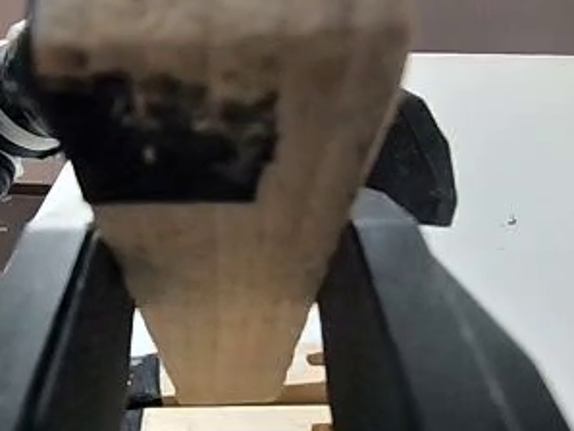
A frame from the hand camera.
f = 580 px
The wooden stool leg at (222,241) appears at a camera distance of 7.4 cm.
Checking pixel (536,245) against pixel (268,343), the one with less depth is pixel (268,343).
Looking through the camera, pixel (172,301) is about 8.9 cm away.
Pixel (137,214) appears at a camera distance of 6.8 cm.
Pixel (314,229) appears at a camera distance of 7.3 cm.
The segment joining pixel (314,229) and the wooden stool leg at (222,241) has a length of 1.2 cm.
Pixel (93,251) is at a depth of 7.4 cm.
